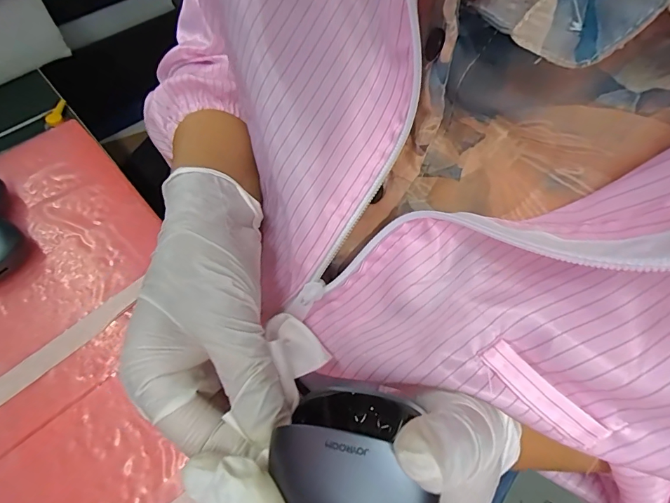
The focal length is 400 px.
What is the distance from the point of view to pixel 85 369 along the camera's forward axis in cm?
27.4

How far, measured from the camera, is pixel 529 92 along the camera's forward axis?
145 mm

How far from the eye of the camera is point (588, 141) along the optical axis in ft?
0.463

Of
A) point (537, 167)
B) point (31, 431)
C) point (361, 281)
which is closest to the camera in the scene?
point (537, 167)

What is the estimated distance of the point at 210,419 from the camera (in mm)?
158

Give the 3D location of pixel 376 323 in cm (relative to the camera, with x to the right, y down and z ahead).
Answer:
(1.9, 3.4, 18.8)

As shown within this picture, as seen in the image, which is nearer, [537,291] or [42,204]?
[537,291]

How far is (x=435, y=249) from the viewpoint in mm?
180

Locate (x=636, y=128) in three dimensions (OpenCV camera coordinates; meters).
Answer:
(0.097, -0.039, 0.134)

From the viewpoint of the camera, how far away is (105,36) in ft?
3.564

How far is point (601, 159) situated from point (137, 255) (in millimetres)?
316

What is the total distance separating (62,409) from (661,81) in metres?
0.355

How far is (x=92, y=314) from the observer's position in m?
0.295

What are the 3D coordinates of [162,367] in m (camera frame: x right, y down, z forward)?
(-0.069, 0.046, 0.154)

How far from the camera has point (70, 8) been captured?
919 millimetres

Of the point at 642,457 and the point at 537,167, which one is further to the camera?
the point at 537,167

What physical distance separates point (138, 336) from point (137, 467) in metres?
0.145

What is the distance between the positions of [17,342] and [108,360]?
71 mm

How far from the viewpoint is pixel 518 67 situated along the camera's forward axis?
0.477 feet

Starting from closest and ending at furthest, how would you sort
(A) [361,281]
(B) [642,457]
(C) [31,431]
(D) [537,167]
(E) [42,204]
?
(B) [642,457] → (D) [537,167] → (A) [361,281] → (C) [31,431] → (E) [42,204]

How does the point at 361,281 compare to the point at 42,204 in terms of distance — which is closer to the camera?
the point at 361,281

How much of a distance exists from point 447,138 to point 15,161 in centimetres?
39.8

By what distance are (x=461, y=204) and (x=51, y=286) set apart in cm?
31.2
